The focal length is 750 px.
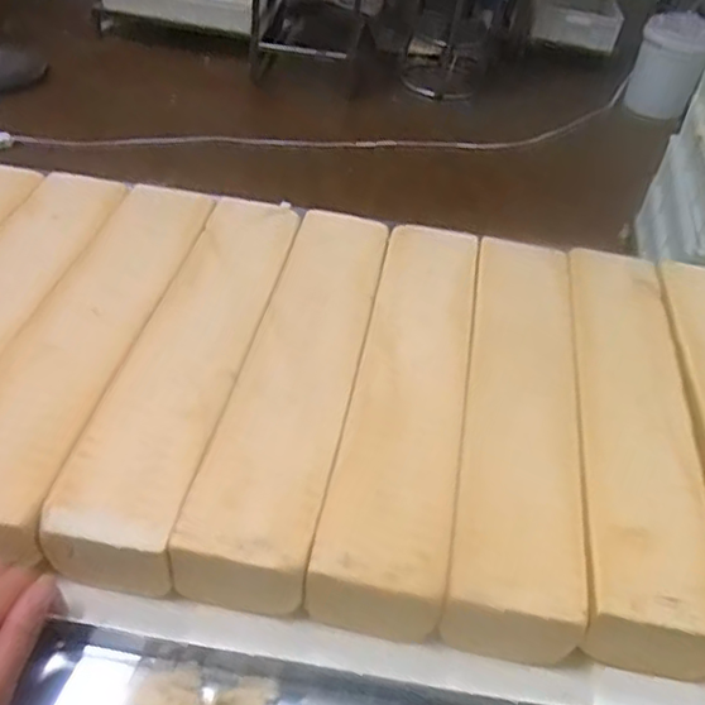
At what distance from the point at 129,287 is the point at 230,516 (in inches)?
8.76

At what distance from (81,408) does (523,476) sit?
0.910 feet

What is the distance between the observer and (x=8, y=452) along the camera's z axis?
0.428 metres

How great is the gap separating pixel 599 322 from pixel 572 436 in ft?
0.433

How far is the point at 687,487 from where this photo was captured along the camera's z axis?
47.3cm

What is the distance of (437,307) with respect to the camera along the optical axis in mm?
585

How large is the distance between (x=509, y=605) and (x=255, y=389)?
208 millimetres

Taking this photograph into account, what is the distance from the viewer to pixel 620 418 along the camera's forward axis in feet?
1.679

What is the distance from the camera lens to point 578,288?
24.45 inches

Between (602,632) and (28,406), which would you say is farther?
(28,406)

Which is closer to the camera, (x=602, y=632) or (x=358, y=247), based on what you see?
(x=602, y=632)

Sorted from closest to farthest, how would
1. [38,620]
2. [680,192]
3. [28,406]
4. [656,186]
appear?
[38,620] → [28,406] → [680,192] → [656,186]

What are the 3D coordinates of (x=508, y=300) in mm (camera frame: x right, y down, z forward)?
(126, -42, 602)

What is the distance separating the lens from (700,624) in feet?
1.326

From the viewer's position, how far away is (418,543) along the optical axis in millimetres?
422

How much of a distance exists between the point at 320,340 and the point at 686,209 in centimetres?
163.2

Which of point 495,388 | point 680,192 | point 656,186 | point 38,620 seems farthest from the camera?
point 656,186

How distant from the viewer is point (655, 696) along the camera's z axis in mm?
423

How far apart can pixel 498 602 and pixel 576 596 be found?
0.045 metres

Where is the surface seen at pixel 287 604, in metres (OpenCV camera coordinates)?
(-0.038, 0.146, 0.432)

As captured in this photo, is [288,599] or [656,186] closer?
[288,599]

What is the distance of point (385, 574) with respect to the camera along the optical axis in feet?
1.328

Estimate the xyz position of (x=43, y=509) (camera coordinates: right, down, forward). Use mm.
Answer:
(-170, 87, 413)
